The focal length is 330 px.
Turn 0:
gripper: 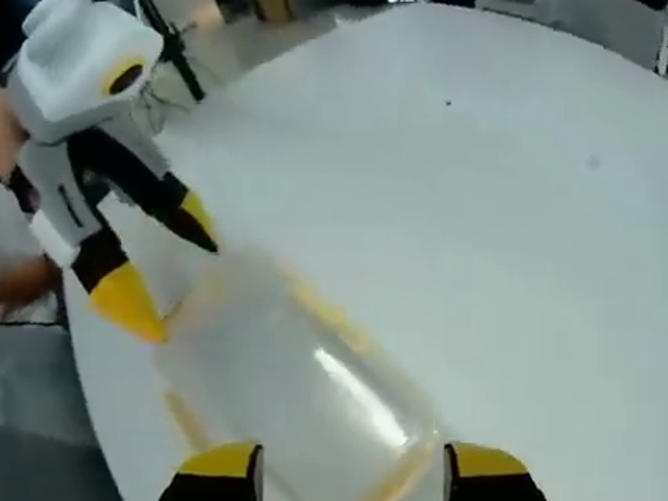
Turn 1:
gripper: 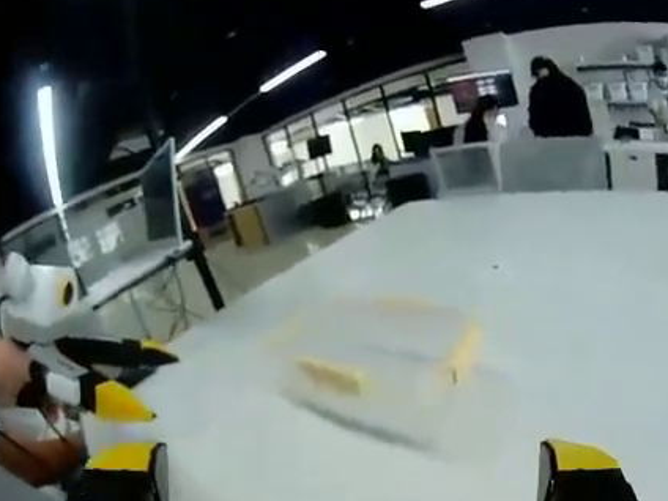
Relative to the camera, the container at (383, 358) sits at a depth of 35.6 cm.
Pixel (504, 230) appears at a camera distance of 64.3 cm.
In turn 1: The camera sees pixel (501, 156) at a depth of 135.2 cm.
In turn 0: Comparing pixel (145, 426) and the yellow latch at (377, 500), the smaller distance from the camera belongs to the yellow latch at (377, 500).
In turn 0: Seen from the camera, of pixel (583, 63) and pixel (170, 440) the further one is pixel (583, 63).
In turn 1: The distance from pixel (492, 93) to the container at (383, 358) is 338.4 cm.
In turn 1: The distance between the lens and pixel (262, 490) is 21.7 cm.
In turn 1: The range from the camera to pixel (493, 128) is 212.2 cm.
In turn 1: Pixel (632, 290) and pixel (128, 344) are 60.9 cm apart.
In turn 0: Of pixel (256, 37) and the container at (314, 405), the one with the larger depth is pixel (256, 37).
